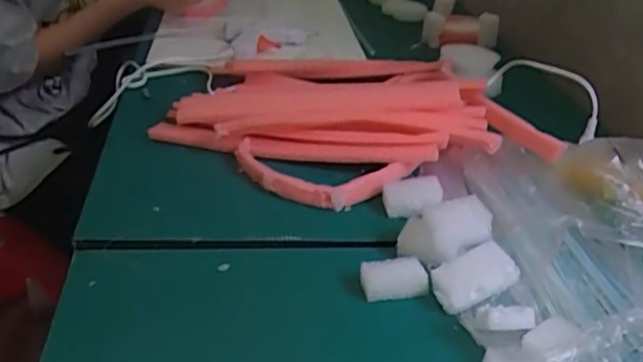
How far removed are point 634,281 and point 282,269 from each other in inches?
10.83

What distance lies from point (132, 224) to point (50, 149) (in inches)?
15.32

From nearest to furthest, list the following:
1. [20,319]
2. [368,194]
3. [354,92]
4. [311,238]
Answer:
[311,238], [368,194], [354,92], [20,319]

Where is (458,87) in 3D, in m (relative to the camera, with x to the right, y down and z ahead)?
(0.143, -0.098, 0.646)

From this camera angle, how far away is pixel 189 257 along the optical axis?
49.6 cm

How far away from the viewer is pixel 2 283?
52.20 inches

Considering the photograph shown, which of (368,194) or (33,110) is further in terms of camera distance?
(33,110)

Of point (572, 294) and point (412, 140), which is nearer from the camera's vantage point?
point (572, 294)

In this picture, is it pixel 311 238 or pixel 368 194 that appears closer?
pixel 311 238

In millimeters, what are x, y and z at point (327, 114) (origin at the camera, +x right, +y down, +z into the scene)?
(6, -66, 618)

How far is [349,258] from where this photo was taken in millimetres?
506

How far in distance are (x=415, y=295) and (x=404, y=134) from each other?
0.647 feet

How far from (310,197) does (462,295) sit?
0.557 feet

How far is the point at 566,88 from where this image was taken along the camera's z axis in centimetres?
102.7

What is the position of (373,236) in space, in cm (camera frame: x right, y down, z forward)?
(4.5, 4.8, 53.1)

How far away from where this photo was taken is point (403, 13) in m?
1.167

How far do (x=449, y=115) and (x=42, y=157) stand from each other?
2.058 ft

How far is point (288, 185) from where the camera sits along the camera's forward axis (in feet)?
1.864

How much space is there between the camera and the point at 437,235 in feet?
1.593

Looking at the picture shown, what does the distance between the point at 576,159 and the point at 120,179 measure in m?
0.444

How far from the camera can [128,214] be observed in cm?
62.3

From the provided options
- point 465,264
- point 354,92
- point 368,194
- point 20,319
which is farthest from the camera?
point 20,319

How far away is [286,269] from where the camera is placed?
1.620 feet
